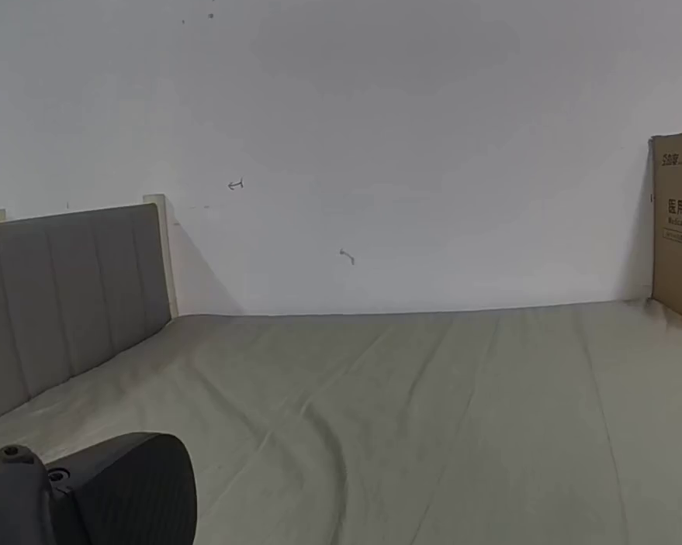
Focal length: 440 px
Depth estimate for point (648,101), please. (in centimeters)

100.6 cm

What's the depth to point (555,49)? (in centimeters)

104.1 cm

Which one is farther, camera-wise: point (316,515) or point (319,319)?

point (319,319)

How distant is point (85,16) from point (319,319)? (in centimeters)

141.4 cm

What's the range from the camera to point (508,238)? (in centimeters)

118.5 cm

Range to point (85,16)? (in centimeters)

132.7 cm

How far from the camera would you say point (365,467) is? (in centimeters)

56.4 cm

